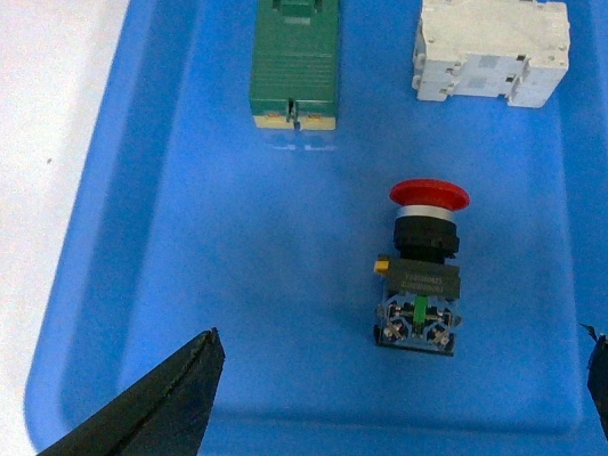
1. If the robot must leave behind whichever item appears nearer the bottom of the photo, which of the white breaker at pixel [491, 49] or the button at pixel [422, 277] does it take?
the white breaker
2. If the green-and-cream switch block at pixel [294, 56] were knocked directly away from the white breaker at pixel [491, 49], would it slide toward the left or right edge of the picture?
left
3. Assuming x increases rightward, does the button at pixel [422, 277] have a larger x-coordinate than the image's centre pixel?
yes
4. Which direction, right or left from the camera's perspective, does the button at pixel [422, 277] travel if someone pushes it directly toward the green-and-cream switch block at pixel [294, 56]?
left
